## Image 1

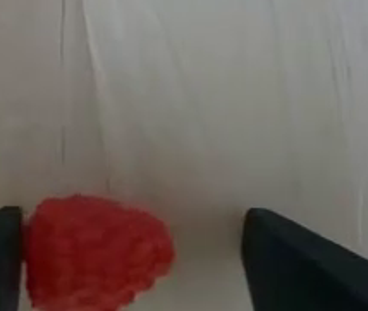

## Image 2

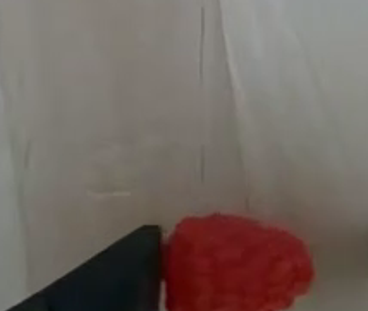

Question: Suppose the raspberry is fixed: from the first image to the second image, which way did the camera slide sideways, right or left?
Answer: left

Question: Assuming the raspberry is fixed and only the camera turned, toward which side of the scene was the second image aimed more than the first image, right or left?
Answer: left

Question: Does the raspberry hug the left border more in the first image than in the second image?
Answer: yes

